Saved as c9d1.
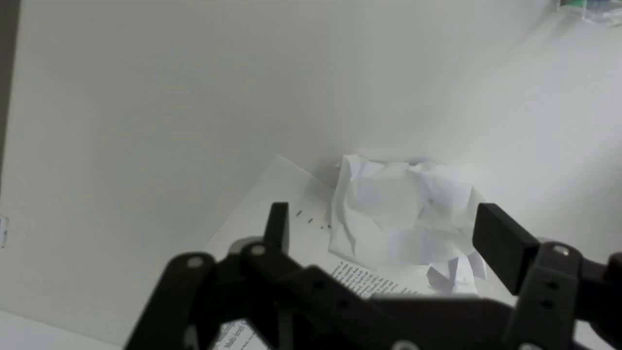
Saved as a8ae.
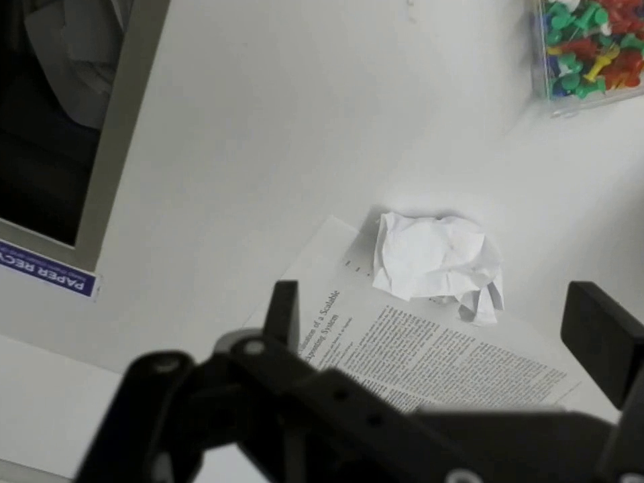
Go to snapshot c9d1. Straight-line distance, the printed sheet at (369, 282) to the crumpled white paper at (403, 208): 9.0 cm.
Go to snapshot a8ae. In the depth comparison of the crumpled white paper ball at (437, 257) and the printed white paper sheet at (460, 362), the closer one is the crumpled white paper ball.
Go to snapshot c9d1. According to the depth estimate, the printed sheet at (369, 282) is 26.3 cm from the camera.
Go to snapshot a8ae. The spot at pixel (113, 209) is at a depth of 35.5 cm.
